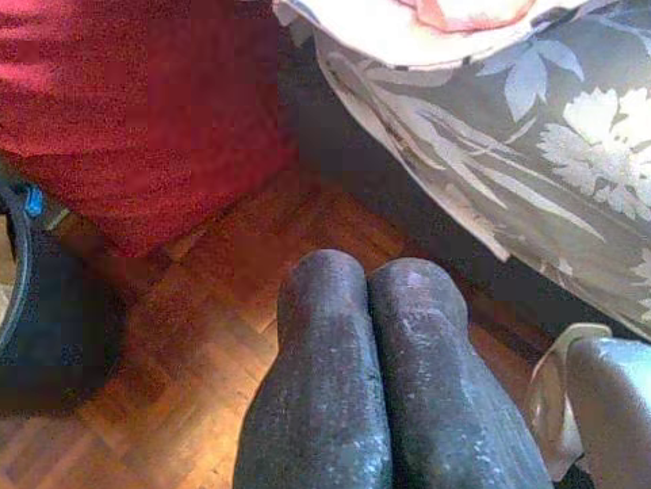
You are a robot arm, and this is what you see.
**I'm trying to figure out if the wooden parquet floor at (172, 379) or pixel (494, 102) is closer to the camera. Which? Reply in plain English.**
The closer one is pixel (494, 102).

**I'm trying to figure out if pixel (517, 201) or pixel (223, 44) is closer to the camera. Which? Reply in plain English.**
The closer one is pixel (517, 201).

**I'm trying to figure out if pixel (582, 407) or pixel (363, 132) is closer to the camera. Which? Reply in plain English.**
The closer one is pixel (582, 407).

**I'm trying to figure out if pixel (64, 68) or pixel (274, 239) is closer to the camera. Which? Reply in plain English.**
The closer one is pixel (64, 68).

